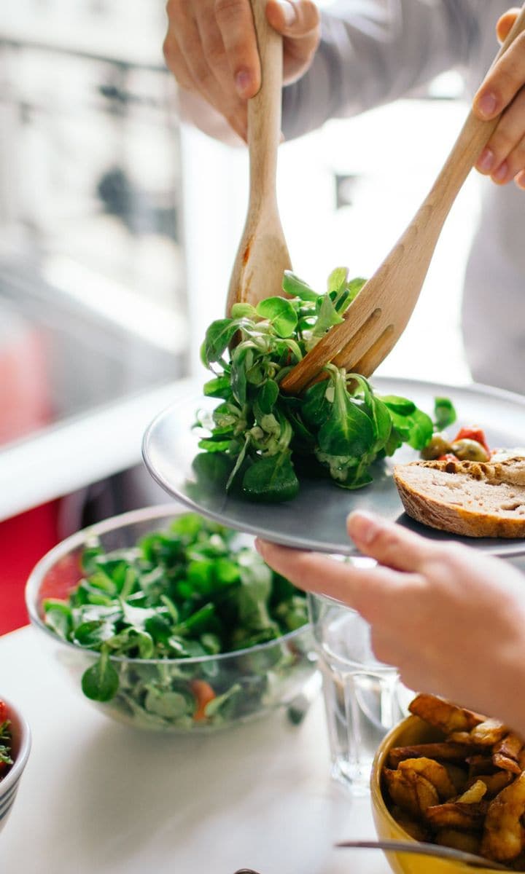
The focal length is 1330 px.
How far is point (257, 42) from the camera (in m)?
0.920
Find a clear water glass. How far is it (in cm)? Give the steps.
Position in the image: (354, 690)
Edges: (337, 603), (368, 790)
Span in the image = sqrt((368 - 337)^2 + (790 - 603)^2) = 190 px
True span ≈ 12.7 cm
Distance = focal length * true span / span in the image = 1330 * 12.7 / 190 = 88.9 cm
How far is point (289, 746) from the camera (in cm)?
92.2
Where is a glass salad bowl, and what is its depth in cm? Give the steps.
Position in the image: (172, 628)
Edges: (33, 572), (311, 672)
Span in the image = sqrt((311 - 33)^2 + (672 - 572)^2) = 295 px
True span ≈ 21.1 cm
Distance = focal length * true span / span in the image = 1330 * 21.1 / 295 = 95.1 cm
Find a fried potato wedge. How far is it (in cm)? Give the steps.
Position in the image: (430, 752)
Edges: (389, 755), (472, 750)
Span in the image = sqrt((472 - 389)^2 + (755 - 750)^2) = 83 px
True span ≈ 4.9 cm
Distance = focal length * true span / span in the image = 1330 * 4.9 / 83 = 78.5 cm
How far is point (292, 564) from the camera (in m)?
0.717
